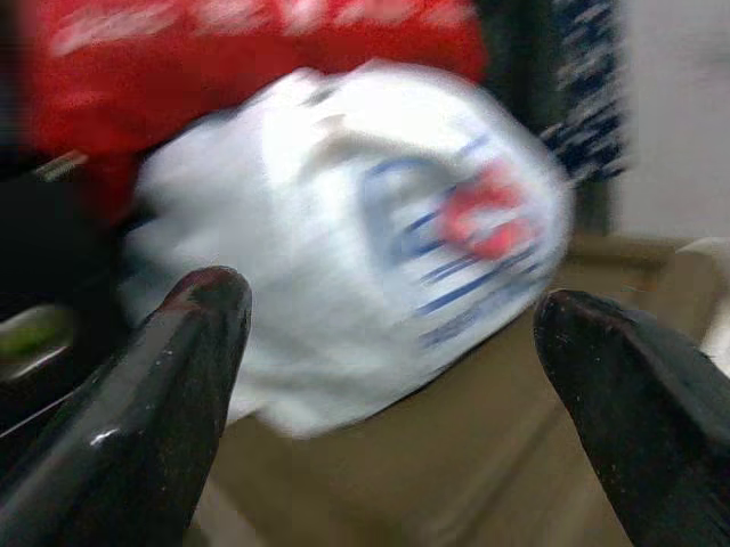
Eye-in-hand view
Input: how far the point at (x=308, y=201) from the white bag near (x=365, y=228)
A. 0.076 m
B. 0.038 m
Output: B. 0.038 m
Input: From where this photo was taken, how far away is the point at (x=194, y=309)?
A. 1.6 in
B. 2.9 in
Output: B. 2.9 in
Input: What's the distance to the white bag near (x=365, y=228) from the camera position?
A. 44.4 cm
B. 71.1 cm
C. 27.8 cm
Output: C. 27.8 cm
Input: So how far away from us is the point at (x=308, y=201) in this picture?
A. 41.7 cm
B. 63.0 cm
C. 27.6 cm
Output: C. 27.6 cm
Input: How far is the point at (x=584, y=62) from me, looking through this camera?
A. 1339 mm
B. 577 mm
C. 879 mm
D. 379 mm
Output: C. 879 mm
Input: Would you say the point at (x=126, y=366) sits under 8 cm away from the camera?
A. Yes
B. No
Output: A. Yes
